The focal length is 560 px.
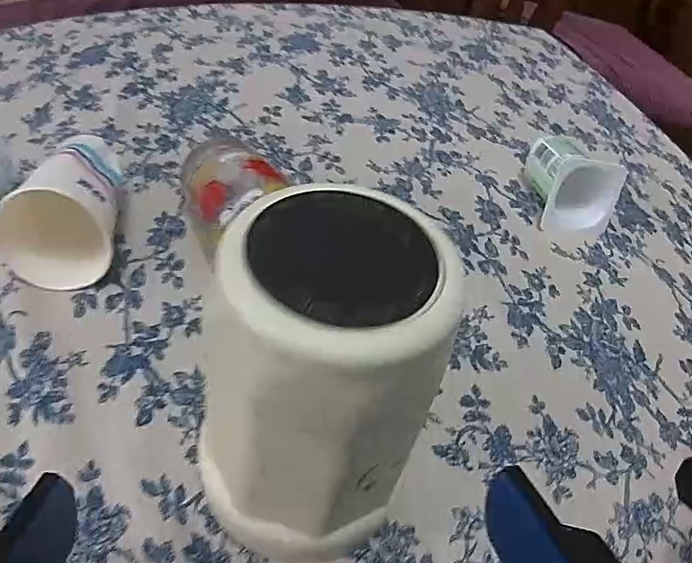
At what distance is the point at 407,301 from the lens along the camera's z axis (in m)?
0.141

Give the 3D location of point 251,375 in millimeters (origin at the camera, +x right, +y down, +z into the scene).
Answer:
(-24, 24, 139)

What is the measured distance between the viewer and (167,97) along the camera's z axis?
46.5 cm

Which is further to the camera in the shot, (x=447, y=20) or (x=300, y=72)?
(x=447, y=20)

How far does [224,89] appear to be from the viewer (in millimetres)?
486

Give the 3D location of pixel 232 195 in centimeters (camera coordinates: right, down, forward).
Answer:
(-5.9, -4.5, 28.6)

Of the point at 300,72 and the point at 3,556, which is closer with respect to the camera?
the point at 3,556

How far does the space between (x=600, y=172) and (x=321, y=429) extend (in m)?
0.330

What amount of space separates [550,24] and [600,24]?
0.620 metres

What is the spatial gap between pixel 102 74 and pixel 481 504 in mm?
500

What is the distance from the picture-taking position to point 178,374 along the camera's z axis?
0.268 metres

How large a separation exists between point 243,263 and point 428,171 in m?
0.316

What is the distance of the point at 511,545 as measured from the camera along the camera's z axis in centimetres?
10.4

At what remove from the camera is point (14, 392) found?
24.2cm

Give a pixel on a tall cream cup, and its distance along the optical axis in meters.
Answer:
(328, 379), 0.132 meters

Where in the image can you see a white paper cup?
(63, 223)

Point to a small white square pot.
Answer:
(570, 183)

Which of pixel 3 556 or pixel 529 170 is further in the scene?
pixel 529 170

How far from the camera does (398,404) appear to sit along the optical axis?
0.483 ft

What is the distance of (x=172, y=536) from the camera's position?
209 millimetres
